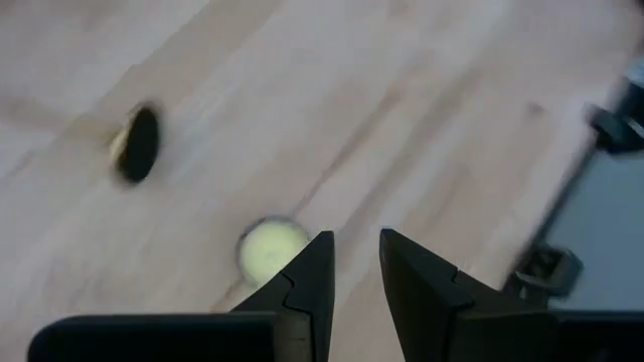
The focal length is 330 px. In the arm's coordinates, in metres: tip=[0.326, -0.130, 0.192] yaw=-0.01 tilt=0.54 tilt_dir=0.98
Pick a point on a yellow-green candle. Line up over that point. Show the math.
Yellow-green candle: pixel (270, 247)
Going straight down, the gripper lands at: (274, 226)
Gap right in the image ≈ -0.003 m
Gap up in the image ≈ -0.018 m
Image right, in the arm's axes = (cos(yaw), sin(yaw)) = (cos(-0.01), sin(-0.01)) = (1.000, -0.010)
Image up, in the arm's axes = (-sin(yaw), cos(yaw)) = (0.010, 1.000)
Move = gap right × image right + gap up × image up = -0.003 × (1.000, -0.010) + (-0.018) × (0.010, 1.000) = (-0.003, -0.018) m
Goal = tip + move = (0.326, -0.130) + (-0.003, -0.018) = (0.323, -0.148) m
Distance to move = √((-0.003)² + (-0.018)²) = 0.018 m
Lined up before moving (within 0.02 m)? 0.018 < 0.02, so yes
